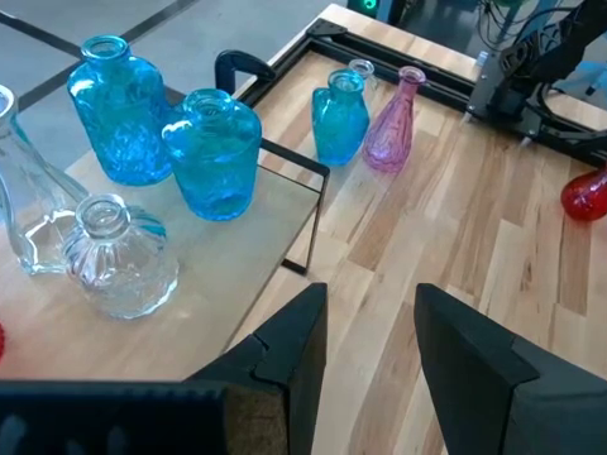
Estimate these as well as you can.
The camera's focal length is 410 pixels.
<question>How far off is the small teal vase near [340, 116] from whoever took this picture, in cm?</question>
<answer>Approximately 52.0cm.</answer>
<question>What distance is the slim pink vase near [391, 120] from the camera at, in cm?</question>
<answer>Maybe 54.9cm.</answer>
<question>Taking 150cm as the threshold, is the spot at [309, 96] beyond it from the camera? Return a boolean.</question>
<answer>False</answer>
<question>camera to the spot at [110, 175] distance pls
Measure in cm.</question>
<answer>Close to 34.7cm.</answer>
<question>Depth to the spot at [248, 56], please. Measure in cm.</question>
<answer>Roughly 65.7cm.</answer>
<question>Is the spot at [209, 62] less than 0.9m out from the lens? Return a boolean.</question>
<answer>False</answer>
